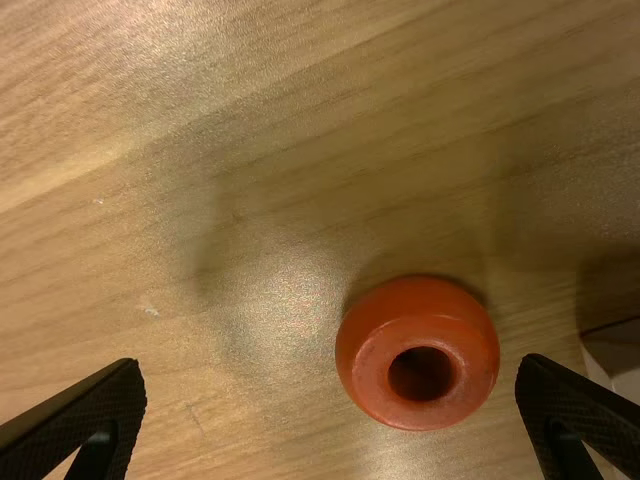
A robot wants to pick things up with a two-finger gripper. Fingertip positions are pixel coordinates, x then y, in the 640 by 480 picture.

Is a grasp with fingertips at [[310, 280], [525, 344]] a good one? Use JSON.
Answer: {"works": true}

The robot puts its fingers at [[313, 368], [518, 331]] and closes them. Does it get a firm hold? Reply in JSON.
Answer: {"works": true}

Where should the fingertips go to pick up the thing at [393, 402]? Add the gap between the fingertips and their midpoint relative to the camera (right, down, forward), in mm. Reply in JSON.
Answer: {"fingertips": [[300, 359], [528, 310]], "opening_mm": 66, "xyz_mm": [25, 28, 112]}

